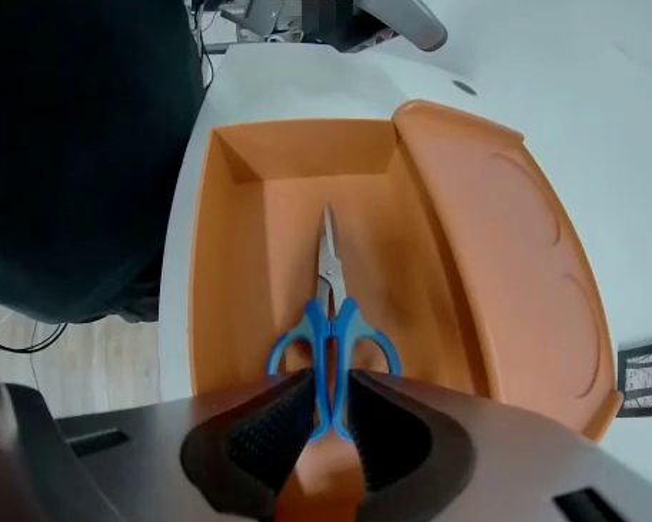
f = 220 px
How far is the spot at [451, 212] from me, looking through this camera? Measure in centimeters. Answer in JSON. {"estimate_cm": 12.6}
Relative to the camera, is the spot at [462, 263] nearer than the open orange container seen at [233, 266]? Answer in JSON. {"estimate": true}
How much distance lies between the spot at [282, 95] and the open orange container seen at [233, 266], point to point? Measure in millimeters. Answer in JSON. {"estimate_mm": 271}
